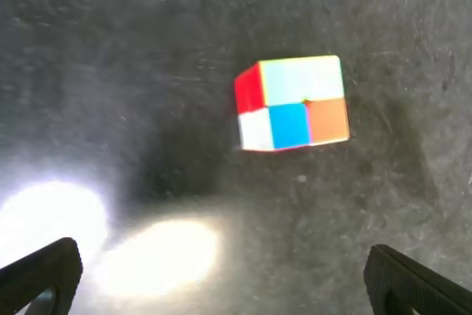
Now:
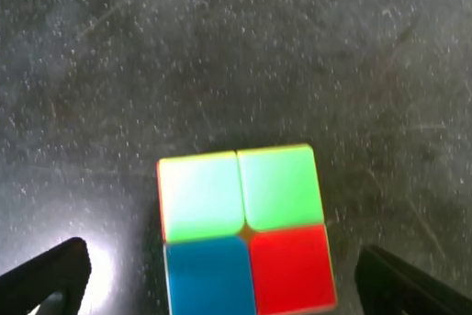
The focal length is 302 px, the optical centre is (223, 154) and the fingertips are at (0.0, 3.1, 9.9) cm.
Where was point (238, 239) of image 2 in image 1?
[302, 104]
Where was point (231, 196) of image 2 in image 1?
[299, 82]
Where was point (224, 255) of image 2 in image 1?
[295, 112]
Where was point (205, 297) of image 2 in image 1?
[287, 133]
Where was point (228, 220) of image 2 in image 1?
[297, 95]
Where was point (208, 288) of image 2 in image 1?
[289, 129]
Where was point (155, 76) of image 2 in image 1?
[220, 12]
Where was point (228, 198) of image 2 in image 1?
[297, 83]
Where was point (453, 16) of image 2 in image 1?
out of view
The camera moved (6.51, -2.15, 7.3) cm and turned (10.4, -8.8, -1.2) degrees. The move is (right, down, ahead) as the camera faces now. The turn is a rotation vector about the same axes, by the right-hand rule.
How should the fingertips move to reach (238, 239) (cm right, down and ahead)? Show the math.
Match in image 1: (302, 104)
Lens distortion: small
Corrected for the turn = (302, 104) rotated by (-10.4, 8.8, 1.2) degrees = (353, 160)
Disparity in x = 353 - 238 = 115 px
Pixels from centre = 353 - 223 = 130 px
Depth = (focal length * move right - pixels from centre * move ahead) / disparity = (302 * 6.51 - 130 * 7.3) / 115 = (1966.02 - 949) / 115 = 1017.02 / 115 = 8.8 cm
Right of the camera = (x - centre x) * depth / focal length = (238 - 223) * 8.8 / 302 = 0.4 cm
Down from the camera = (y - centre y) * depth / focal length = (239 - 154) * 8.8 / 302 = 2.5 cm
Offset = (right, down, depth) - fingertips = (0.4, 2.5, 8.8) - (0.0, 3.1, 9.9) = (0.4, -0.6, -1.1) cm
Would the fingertips close on that exact spot? yes
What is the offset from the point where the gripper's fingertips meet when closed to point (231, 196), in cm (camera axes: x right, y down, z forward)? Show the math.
Match in image 1: (299, 82)
Lens distortion: small
Corrected for the turn = (299, 82) rotated by (-10.4, 8.8, 1.2) degrees = (349, 138)
Disparity in x = 349 - 231 = 118 px
Pixels from centre = 349 - 223 = 126 px
Depth = (focal length * move right - pixels from centre * move ahead) / disparity = (302 * 6.51 - 126 * 7.3) / 118 = (1966.02 - 919.8) / 118 = 1046.22 / 118 = 8.9 cm
Right of the camera = (x - centre x) * depth / focal length = (231 - 223) * 8.9 / 302 = 0.2 cm
Down from the camera = (y - centre y) * depth / focal length = (196 - 154) * 8.9 / 302 = 1.2 cm
Offset = (right, down, depth) - fingertips = (0.2, 1.2, 8.9) - (0.0, 3.1, 9.9) = (0.2, -1.9, -1.0) cm
Would the fingertips close on that exact spot? no
